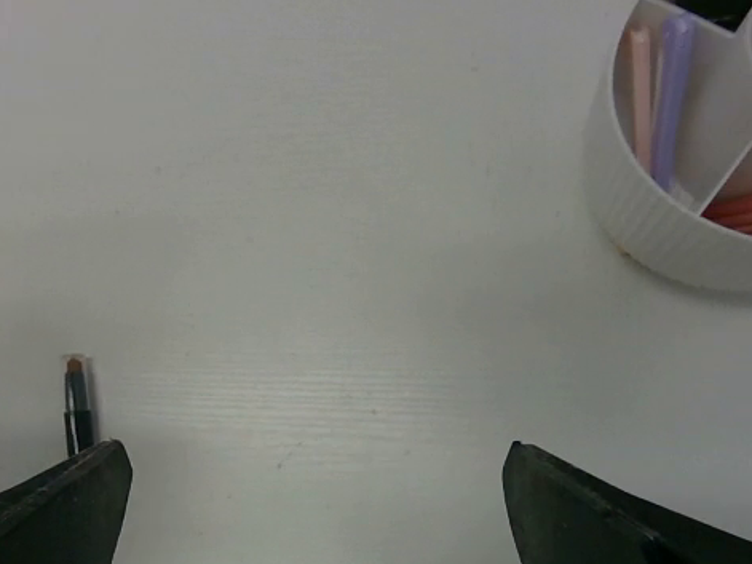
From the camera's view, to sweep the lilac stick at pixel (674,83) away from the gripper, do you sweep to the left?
No.
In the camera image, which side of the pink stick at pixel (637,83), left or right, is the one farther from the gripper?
Right.
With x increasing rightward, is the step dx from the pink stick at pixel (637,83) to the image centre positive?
No.
